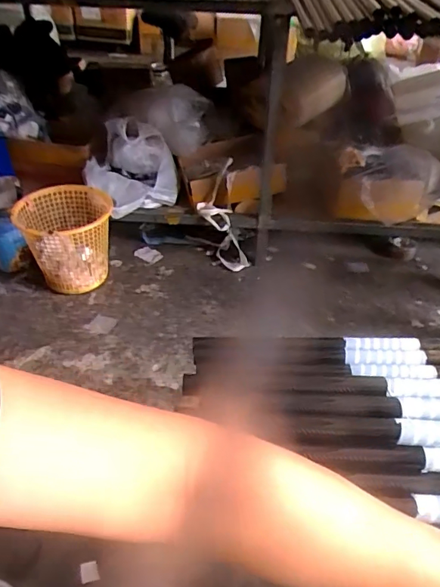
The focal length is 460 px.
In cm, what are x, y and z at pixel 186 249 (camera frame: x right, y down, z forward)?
(-11.9, -15.5, 163.5)

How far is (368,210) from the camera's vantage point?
1536 millimetres

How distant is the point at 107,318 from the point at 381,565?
118.3 centimetres

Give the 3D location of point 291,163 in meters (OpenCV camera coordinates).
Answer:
(0.248, -0.448, 1.592)

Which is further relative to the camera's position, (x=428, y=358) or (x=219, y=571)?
(x=219, y=571)

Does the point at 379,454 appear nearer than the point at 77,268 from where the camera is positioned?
Yes

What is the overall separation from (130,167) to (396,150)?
0.86 m

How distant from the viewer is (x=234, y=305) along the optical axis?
4.907ft

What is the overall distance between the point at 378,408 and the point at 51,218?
126.8cm

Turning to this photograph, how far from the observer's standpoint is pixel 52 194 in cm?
141.8

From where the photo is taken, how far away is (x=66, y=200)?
1429mm

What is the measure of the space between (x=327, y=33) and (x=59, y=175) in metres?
1.13

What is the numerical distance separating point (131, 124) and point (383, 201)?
86.3 centimetres

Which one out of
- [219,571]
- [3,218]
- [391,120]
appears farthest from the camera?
[391,120]

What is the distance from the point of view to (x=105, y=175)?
152.5 cm

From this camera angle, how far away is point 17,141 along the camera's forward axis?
61.26 inches

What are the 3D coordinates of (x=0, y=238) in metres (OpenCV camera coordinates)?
(-0.671, -0.167, 1.408)

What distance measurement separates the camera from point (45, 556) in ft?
2.74

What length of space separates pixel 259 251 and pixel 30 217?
0.74m

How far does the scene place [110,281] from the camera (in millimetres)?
1456

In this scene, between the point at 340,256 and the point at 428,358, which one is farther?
the point at 340,256

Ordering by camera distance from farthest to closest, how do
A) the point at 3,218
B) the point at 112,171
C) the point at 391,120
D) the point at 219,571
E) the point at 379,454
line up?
the point at 391,120
the point at 112,171
the point at 3,218
the point at 219,571
the point at 379,454

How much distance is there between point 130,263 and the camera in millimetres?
1547
